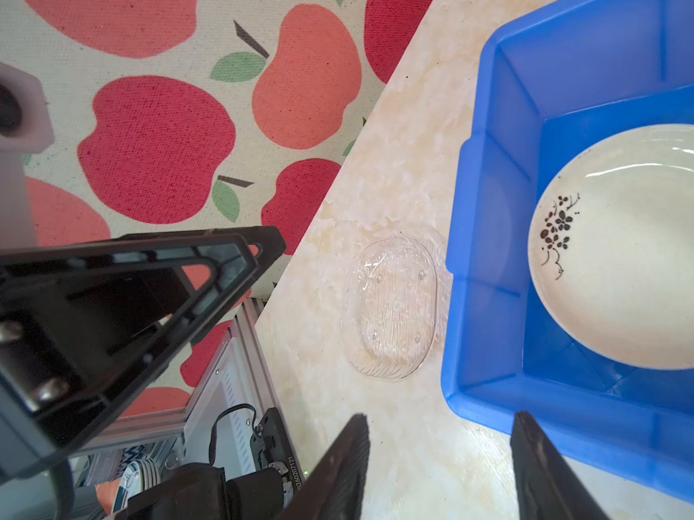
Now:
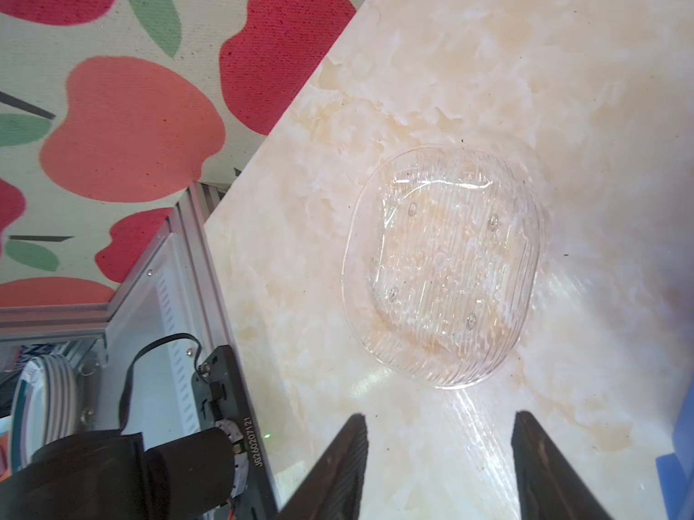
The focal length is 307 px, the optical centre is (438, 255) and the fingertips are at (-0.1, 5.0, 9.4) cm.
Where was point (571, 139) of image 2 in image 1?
[450, 218]
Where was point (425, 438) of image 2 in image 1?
[402, 424]
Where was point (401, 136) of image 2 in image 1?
[369, 237]
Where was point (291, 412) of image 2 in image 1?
[319, 441]
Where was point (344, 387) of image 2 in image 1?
[351, 408]
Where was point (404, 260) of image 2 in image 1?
[378, 311]
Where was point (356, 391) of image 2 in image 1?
[359, 408]
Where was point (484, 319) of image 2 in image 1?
[424, 334]
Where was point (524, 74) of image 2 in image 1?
[426, 190]
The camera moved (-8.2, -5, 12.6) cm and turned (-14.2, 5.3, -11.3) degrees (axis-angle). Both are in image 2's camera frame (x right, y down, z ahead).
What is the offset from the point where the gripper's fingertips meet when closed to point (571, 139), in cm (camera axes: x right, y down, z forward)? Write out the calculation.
Match in image 1: (450, 218)
Lens distortion: small
Corrected for the turn = (450, 218) rotated by (14.2, -5.3, 11.3) degrees = (437, 138)
Disparity in x = 437 − 571 = -134 px
Pixels from centre = 437 − 438 = -1 px
Depth = (focal length × move right − pixels from centre × move ahead) ÷ disparity = (307 × (-8.2) − (-1) × 12.6) ÷ (-134) = (-2517.4 − (-12.6)) ÷ (-134) = -2504.8 ÷ (-134) = 18.7 cm
Right of the camera ≈ 8.1 cm
Down from the camera ≈ -6.6 cm
Offset = (right, down, depth) − fingertips = (8.1, -6.6, 18.7) − (-0.1, 5.0, 9.4) = (8.2, -11.6, 9.3) cm
Between the fingers? no
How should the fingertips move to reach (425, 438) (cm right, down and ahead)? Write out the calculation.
Match in image 1: (402, 424)
Lens distortion: small
Corrected for the turn = (402, 424) rotated by (14.2, -5.3, 11.3) degrees = (354, 326)
Disparity in y = 326 − 438 = -112 px
Pixels from centre = 326 − 255 = 71 px
Depth = (focal length × move down − pixels from centre × move ahead) ÷ disparity = (307 × (-5) − 71 × 12.6) ÷ (-112) = (-1535 − 894.6) ÷ (-112) = -2429.6 ÷ (-112) = 21.7 cm
Right of the camera ≈ -0.9 cm
Down from the camera ≈ 12.1 cm
Offset = (right, down, depth) − fingertips = (-0.9, 12.1, 21.7) − (-0.1, 5.0, 9.4) = (-0.8, 7.1, 12.3) cm
Between the fingers? no
